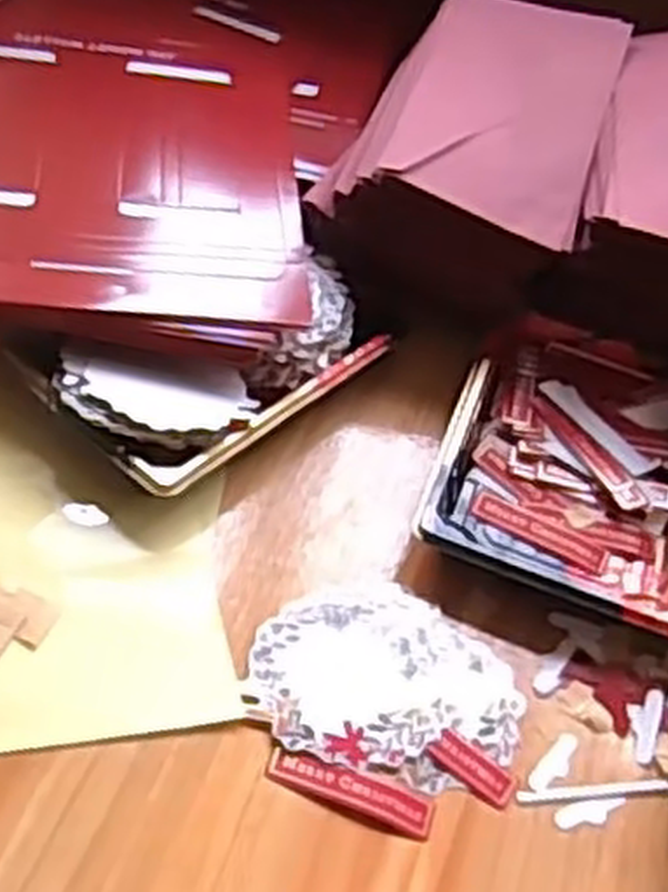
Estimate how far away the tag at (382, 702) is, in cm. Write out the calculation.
Edge pixels: (252, 640), (522, 723)
Actual size ≈ 10.6 cm
Apparent size = sqrt((522 - 252)^2 + (723 - 640)^2) = 282 px
Focal length ≈ 1170 px
Depth = focal length * actual size / apparent size = 1170 * 10.6 / 282 = 44.0 cm
